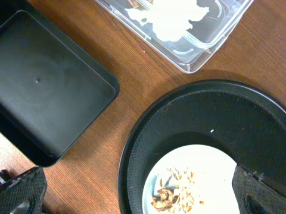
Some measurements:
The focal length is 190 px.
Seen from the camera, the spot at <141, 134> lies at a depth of 0.350 meters.
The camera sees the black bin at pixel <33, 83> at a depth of 0.347 meters.
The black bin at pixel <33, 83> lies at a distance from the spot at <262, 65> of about 0.447 meters.
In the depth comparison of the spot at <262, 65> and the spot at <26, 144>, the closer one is the spot at <26, 144>.
